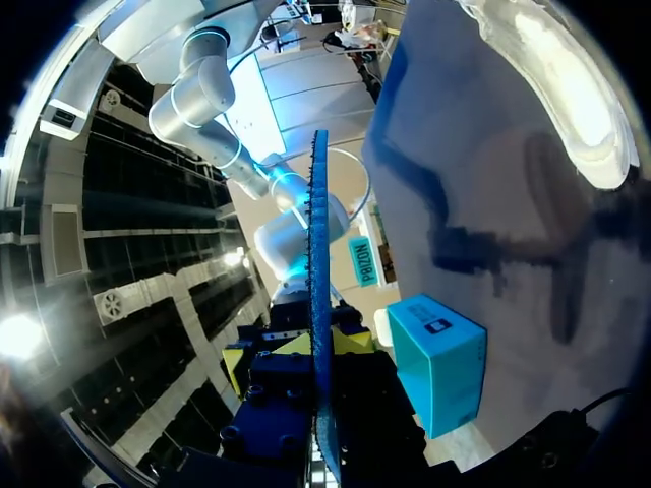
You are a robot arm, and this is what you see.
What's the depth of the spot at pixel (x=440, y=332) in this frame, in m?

0.39 m

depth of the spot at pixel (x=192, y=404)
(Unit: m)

3.01 m

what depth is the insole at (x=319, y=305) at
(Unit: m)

0.08 m

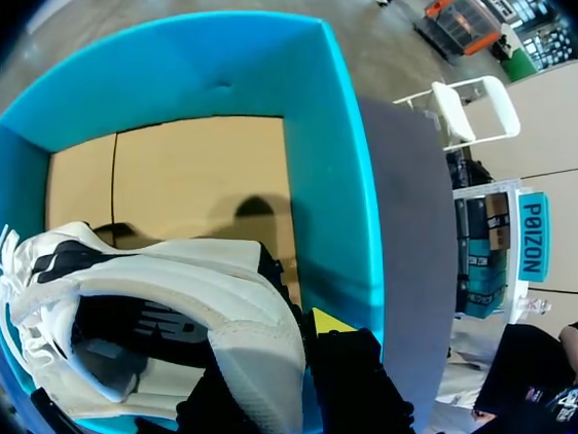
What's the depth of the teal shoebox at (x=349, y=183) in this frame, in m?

0.12 m

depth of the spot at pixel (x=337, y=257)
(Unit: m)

0.14 m

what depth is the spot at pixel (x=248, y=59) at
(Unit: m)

0.15 m

